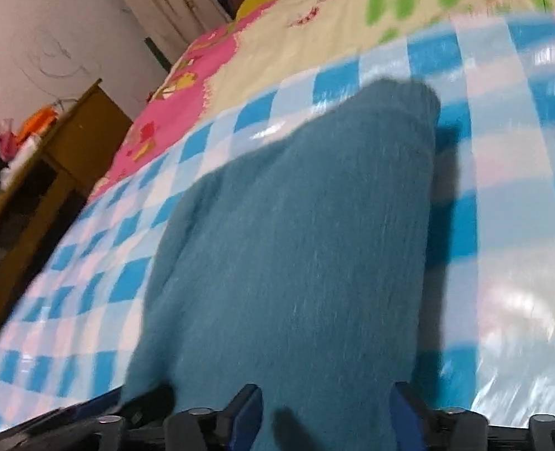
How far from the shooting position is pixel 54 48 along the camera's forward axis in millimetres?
1740

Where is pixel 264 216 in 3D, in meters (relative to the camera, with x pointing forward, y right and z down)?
(0.239, -0.008, -0.005)

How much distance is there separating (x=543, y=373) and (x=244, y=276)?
6.23 inches

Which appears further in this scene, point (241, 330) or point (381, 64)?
point (381, 64)

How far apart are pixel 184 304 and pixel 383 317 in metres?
0.118

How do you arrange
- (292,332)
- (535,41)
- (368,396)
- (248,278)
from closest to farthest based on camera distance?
(368,396) < (292,332) < (248,278) < (535,41)

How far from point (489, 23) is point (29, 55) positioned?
2005 mm

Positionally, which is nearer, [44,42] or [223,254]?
[223,254]

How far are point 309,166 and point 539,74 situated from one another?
0.222 m

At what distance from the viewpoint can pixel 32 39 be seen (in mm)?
1636

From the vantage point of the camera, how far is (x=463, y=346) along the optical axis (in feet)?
0.607

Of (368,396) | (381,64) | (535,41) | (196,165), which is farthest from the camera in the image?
(196,165)

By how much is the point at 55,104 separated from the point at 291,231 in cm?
163.0

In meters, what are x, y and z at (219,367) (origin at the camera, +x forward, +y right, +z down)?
(0.195, -0.030, 0.069)

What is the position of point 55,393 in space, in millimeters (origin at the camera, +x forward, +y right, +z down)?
(430, -281, 192)

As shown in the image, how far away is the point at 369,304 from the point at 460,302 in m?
0.065

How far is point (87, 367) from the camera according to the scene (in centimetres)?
39.8

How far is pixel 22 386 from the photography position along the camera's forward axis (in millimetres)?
494

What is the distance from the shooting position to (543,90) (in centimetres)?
26.6

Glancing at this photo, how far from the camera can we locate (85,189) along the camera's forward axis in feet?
4.291

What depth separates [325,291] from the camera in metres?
0.182

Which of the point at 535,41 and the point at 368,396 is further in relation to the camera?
the point at 535,41

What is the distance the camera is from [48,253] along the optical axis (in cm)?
116.9
